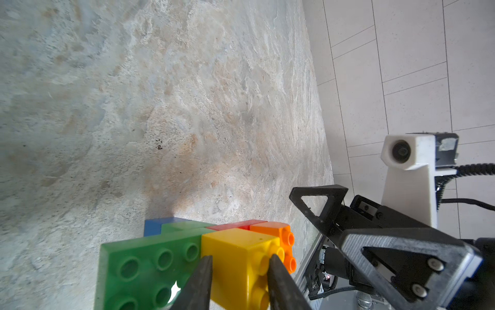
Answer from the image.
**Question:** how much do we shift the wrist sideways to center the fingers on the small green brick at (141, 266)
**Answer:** left: 44 mm

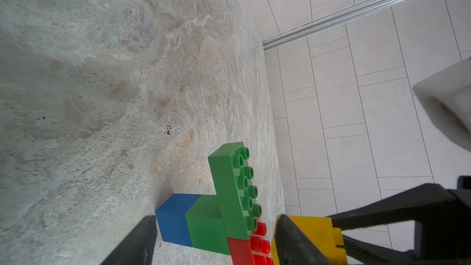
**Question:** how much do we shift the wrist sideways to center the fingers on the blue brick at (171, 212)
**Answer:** left: 40 mm

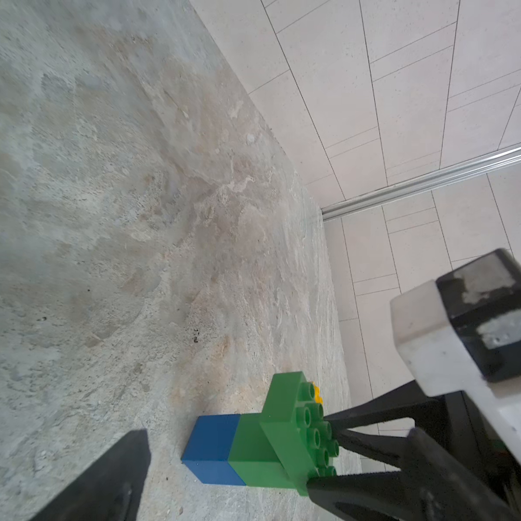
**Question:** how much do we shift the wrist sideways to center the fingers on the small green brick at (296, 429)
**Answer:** right: 11 mm

